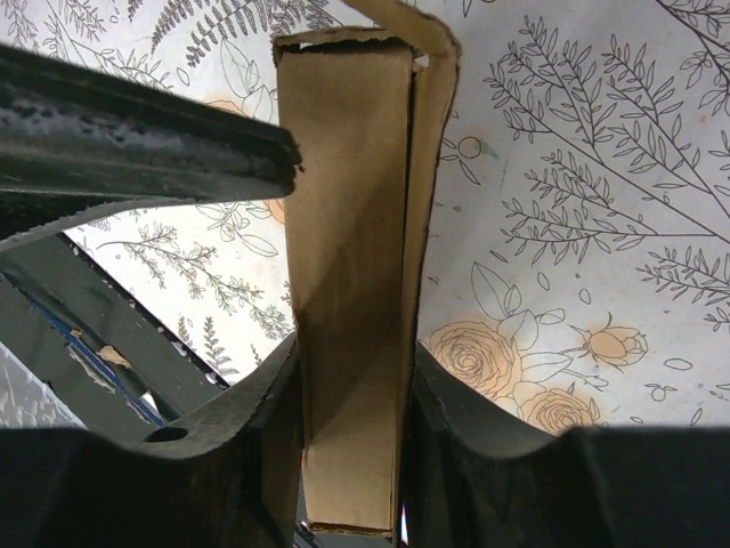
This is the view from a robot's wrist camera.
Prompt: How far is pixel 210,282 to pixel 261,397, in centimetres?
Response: 17.7 centimetres

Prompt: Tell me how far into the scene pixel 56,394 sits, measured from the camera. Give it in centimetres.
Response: 34.0 centimetres

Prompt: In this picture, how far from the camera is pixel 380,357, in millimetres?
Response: 115 millimetres

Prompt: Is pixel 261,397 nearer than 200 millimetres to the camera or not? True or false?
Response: true

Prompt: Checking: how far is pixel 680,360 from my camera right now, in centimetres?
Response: 17.7 centimetres

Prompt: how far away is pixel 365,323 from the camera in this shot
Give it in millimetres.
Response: 112 millimetres

